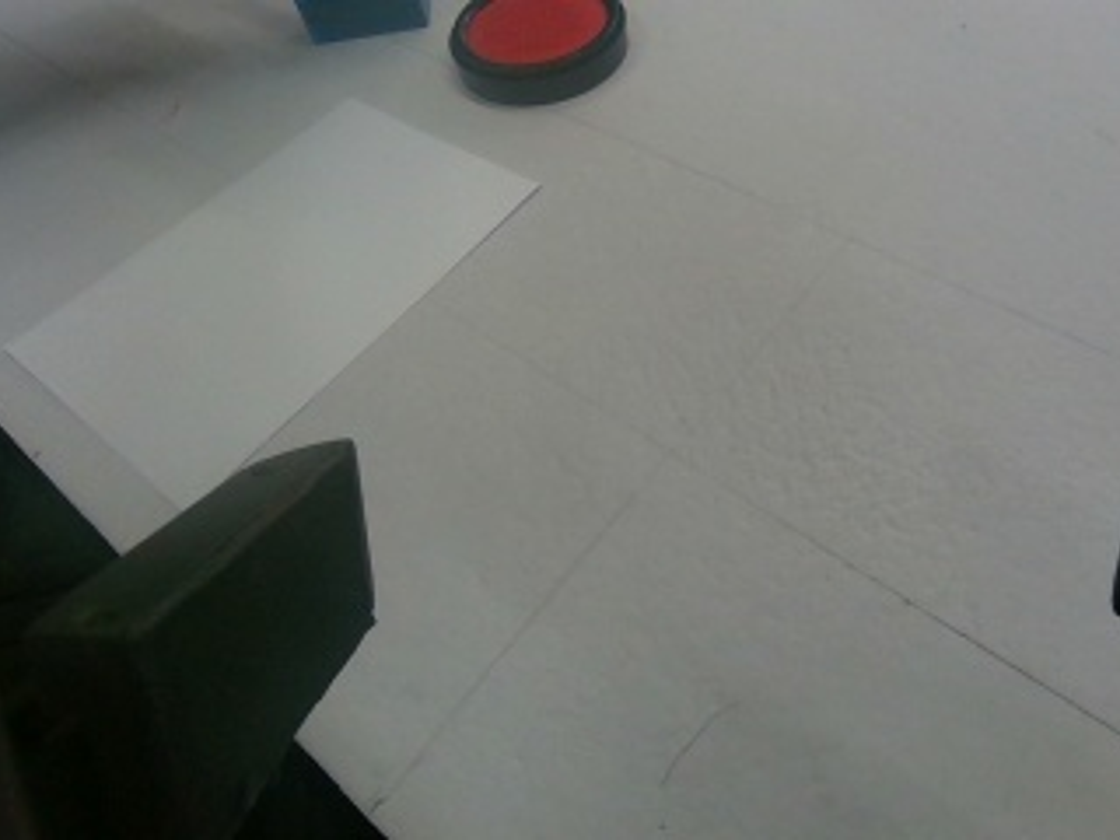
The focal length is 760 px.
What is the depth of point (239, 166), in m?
0.283
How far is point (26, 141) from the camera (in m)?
0.302
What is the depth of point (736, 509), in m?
0.192
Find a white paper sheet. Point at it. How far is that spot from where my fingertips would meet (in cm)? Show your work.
Where the fingertips would meet: at (730, 463), depth ≈ 11.2 cm
White paper sheet: at (204, 341), depth ≈ 23.8 cm
Forward = object depth − fingertip depth = 23.8 − 11.2 = 12.6 cm
Right of the fingertips ≈ -15.6 cm
Down from the fingertips ≈ -3.1 cm
Distance = √(forward² + right² + down²) = √(12.6² + (-15.6)² + (-3.1)²) = 20.3 cm
